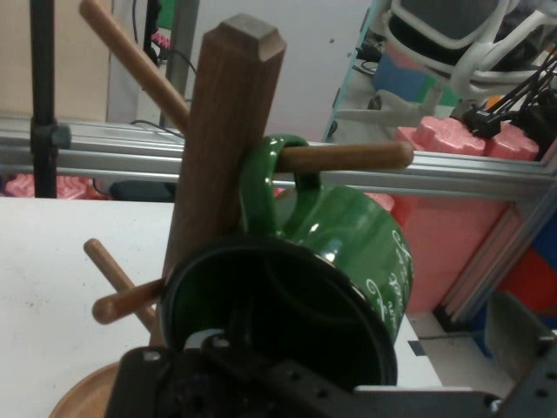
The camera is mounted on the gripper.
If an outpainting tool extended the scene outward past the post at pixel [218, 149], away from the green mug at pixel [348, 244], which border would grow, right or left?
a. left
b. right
a

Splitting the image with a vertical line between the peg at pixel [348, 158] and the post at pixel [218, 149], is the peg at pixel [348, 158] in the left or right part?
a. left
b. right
b

